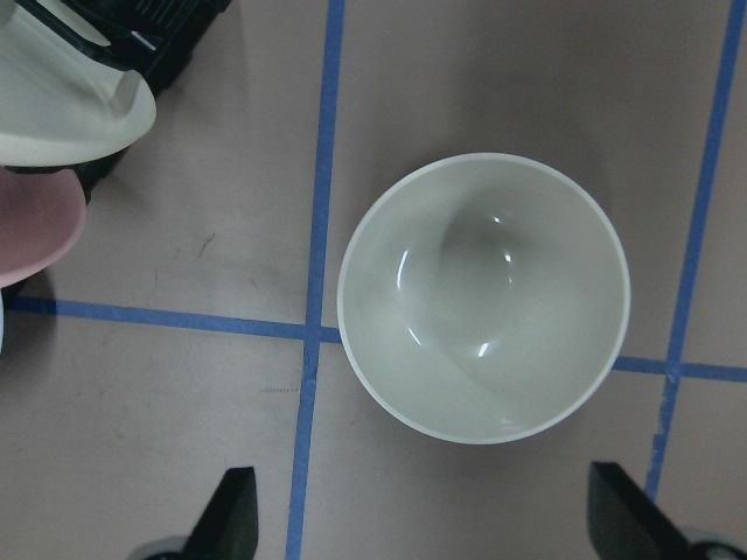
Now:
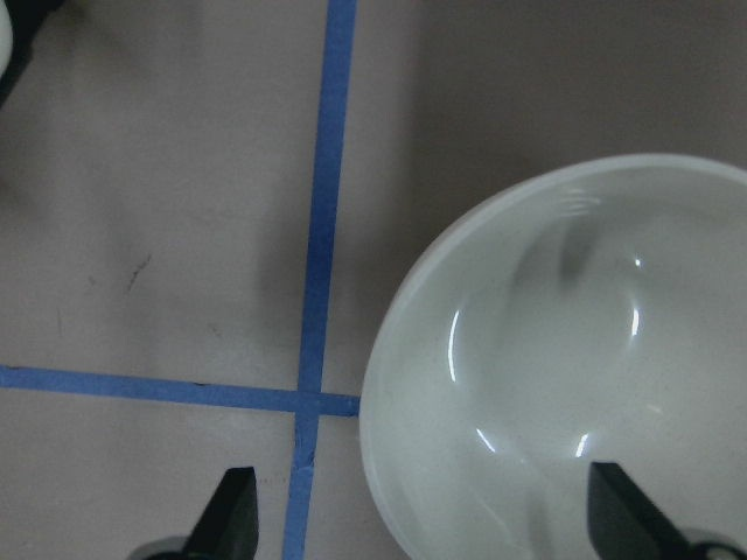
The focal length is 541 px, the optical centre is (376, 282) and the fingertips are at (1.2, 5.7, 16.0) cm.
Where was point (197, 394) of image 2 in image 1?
[240, 327]
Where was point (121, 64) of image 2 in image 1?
[202, 119]
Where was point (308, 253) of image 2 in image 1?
[312, 232]
